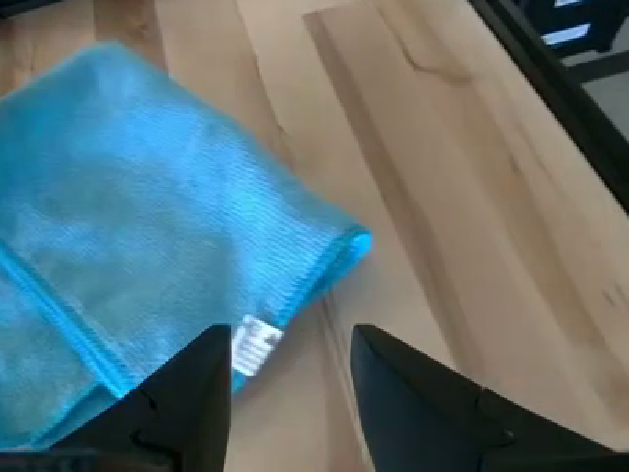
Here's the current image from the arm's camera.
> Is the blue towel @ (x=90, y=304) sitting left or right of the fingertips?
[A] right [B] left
[B] left
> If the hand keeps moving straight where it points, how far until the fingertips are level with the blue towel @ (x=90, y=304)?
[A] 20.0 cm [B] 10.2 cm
[B] 10.2 cm
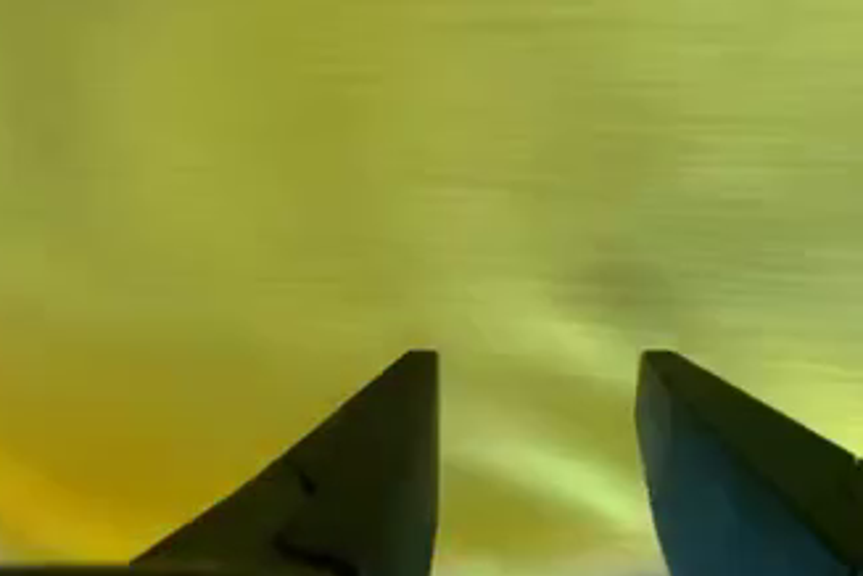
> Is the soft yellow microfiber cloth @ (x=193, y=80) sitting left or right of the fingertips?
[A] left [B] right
[A] left
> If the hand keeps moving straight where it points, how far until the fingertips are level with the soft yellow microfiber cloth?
1.6 cm.
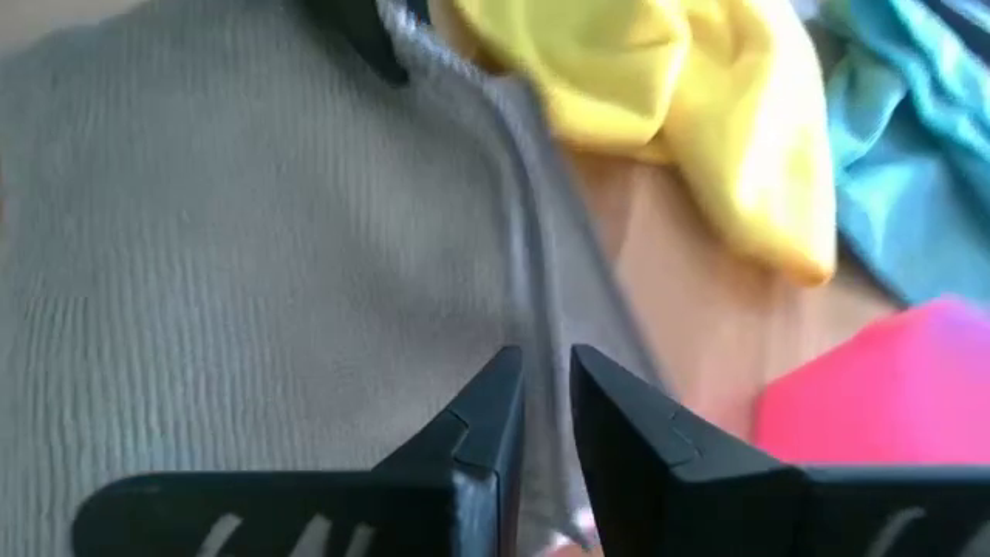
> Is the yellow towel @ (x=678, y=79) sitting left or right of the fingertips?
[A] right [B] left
[A] right
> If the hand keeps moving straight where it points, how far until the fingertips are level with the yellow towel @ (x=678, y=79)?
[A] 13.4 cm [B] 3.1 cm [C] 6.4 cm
[A] 13.4 cm
